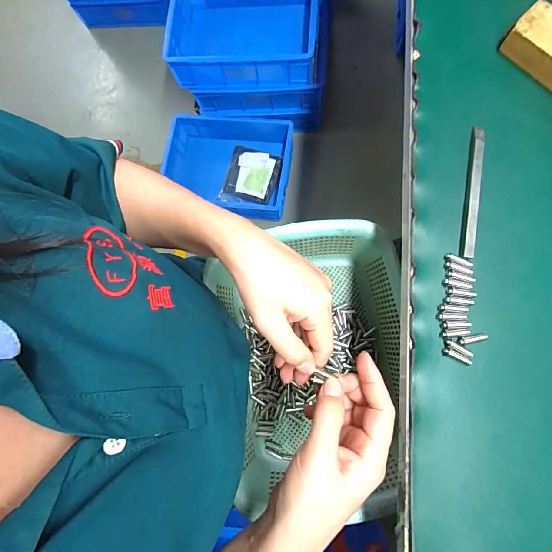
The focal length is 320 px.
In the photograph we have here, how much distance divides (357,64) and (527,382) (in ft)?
4.078

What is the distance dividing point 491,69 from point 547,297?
21.5cm

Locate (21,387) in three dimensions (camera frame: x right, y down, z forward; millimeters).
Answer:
(-104, 46, 131)

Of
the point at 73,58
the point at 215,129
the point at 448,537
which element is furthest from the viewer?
the point at 73,58

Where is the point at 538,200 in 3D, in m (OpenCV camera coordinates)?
(0.225, -0.065, 0.281)

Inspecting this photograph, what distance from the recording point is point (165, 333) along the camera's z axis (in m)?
0.206

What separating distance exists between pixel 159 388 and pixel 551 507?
29.1 cm

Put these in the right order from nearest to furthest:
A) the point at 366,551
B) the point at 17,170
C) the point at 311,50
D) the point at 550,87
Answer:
the point at 17,170
the point at 550,87
the point at 366,551
the point at 311,50

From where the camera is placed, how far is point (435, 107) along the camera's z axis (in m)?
0.300

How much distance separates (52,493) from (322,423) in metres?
0.154

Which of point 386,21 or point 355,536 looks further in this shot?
point 386,21

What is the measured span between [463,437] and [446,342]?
2.78 inches

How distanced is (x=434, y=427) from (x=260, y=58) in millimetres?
910

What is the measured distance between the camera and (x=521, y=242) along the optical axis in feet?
0.902

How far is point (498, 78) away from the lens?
0.303 m

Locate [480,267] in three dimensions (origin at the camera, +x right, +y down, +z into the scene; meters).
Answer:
(0.168, -0.006, 0.269)

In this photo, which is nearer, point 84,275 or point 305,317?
point 84,275

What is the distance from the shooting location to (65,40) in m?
1.328

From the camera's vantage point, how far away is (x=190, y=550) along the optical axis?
188mm

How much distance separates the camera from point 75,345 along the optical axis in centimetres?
16.3

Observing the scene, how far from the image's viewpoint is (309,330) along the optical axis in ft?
0.799

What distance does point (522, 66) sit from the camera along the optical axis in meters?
0.294

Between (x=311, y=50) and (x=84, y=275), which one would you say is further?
(x=311, y=50)
